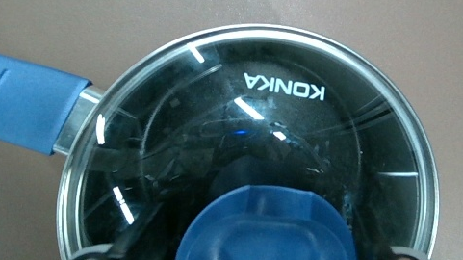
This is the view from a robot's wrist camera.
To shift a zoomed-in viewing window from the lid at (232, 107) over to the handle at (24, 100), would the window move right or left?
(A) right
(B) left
(B)

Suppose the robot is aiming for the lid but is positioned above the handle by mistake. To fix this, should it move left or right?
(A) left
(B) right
(B)

